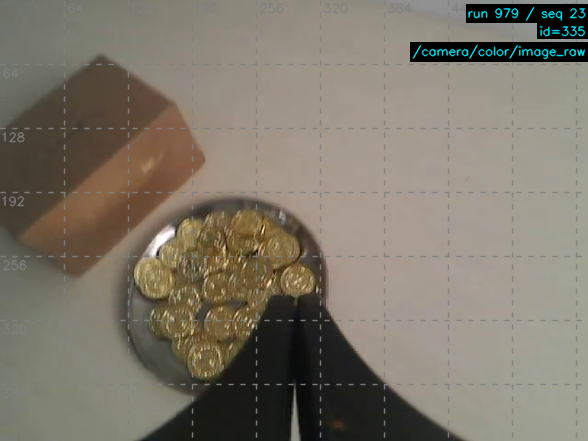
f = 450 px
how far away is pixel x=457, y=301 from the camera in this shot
41.8 cm.

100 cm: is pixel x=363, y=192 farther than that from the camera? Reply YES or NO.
NO.

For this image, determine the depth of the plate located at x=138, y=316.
45.1 cm.

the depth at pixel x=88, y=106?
47.7 cm.

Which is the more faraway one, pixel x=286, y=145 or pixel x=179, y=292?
Pixel x=286, y=145.

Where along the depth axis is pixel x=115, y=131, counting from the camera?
45.2 cm.

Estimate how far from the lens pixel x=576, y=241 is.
42.8 cm.

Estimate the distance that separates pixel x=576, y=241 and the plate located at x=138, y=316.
42.6 cm.

